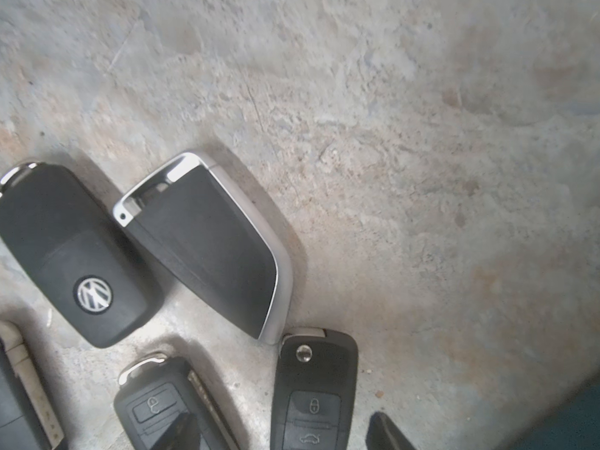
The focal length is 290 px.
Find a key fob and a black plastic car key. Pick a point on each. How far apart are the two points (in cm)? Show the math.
Key fob: pixel (316, 371), depth: about 11.8 cm
Black plastic car key: pixel (166, 390), depth: about 11.8 cm
Offset across the image: about 6.2 cm
Depth offset = 11.8 - 11.8 = 0.0 cm
Total distance = sqrt(offset across the image^2 + depth offset^2) = sqrt(6.2^2 + 0.0^2) = 6.2 cm
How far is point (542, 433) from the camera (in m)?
0.141
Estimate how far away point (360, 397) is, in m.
0.138
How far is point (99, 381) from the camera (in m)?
0.132
